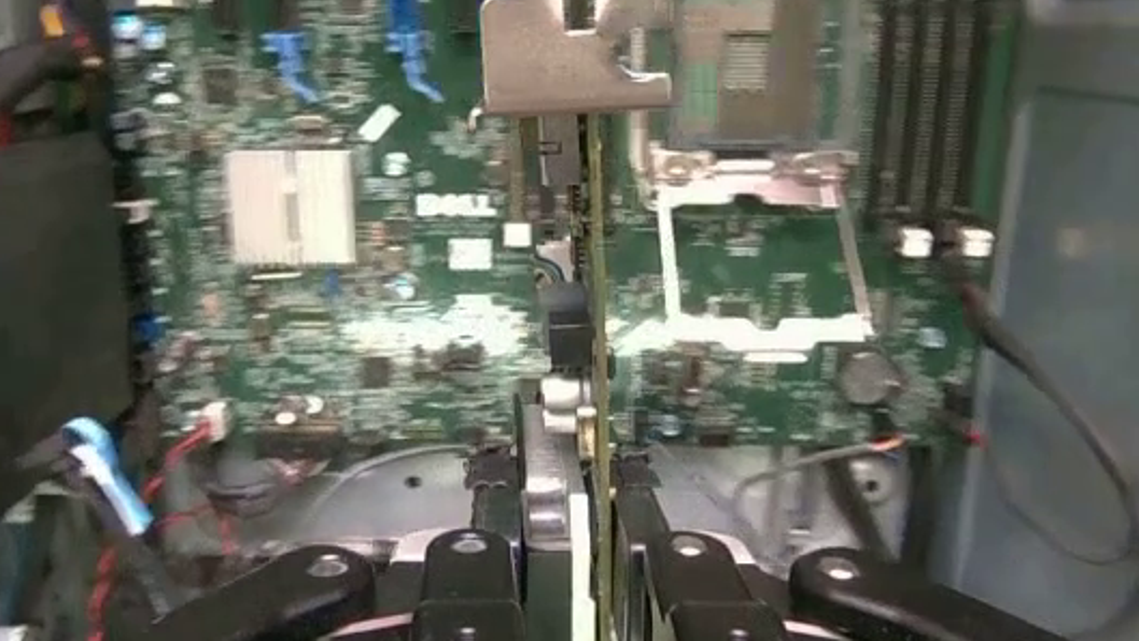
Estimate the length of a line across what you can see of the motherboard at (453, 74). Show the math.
Real size ≈ 30.8 cm
Edge pixels: (115, 74), (1006, 74)
Size in pixels = 1006 − 115 = 891 px
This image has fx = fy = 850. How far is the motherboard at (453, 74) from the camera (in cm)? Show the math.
Distance = focal length × real size / size in pixels = 850 × 30.8 / 891 = 29.4 cm
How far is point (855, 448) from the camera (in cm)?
30.3
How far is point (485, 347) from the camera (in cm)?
31.7
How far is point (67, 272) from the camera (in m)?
0.256
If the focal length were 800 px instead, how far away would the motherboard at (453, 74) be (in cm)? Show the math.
Distance = focal length × real size / size in pixels = 800 × 30.8 / 891 = 27.7 cm
